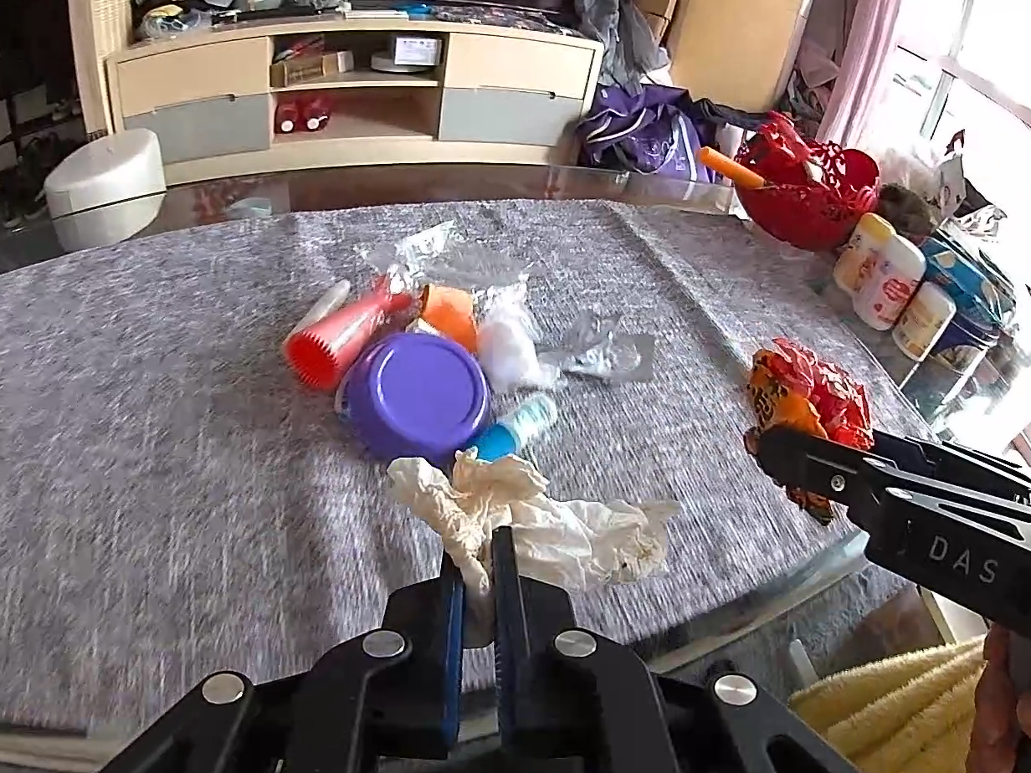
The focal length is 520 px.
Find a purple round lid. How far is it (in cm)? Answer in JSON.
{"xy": [417, 398], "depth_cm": 25.7}
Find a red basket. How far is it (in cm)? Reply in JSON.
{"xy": [797, 209], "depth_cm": 49.0}
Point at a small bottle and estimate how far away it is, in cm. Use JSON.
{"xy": [872, 232], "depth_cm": 43.8}
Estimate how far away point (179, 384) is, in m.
0.273
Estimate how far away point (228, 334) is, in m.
0.306
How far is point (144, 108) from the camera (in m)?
1.039
